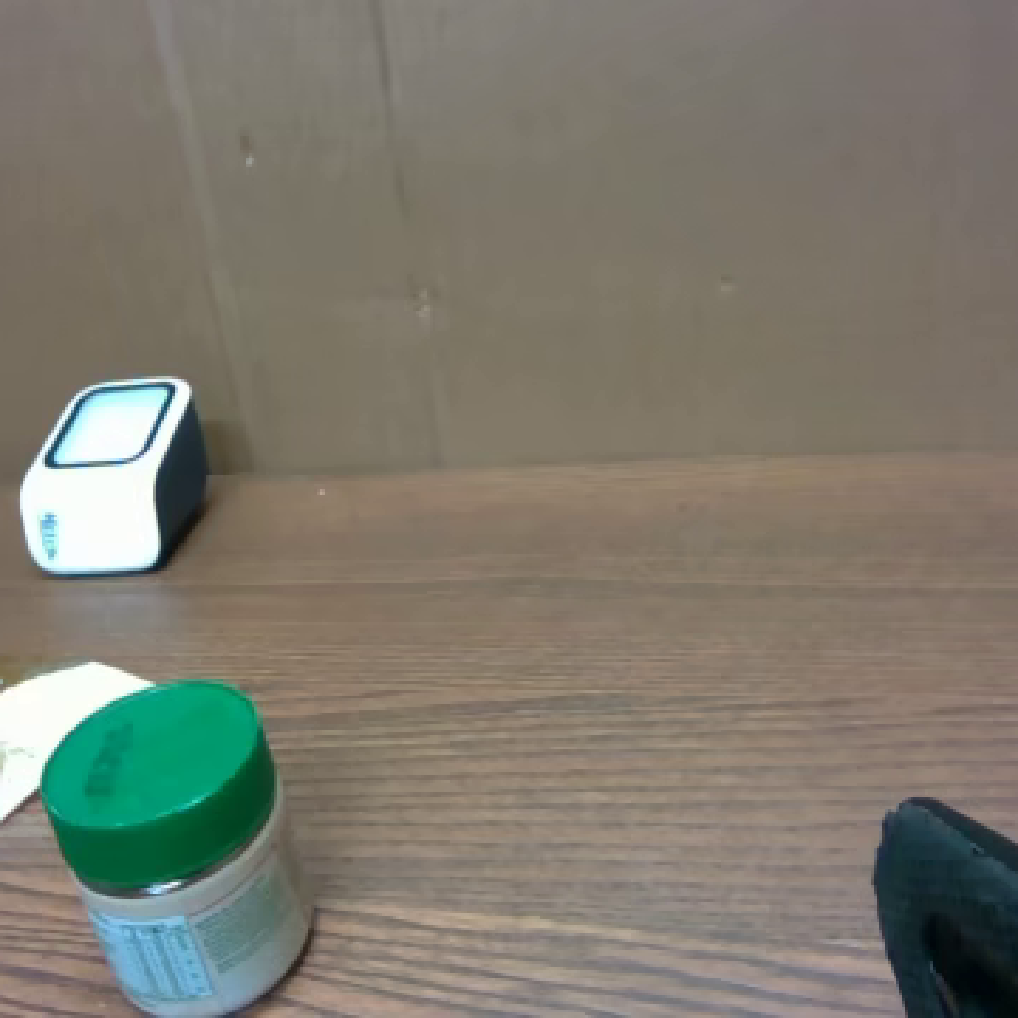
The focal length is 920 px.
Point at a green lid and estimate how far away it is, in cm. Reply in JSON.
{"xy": [156, 779], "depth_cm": 26.3}
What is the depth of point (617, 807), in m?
0.34
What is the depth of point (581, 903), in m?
0.31
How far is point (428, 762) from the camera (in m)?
0.38
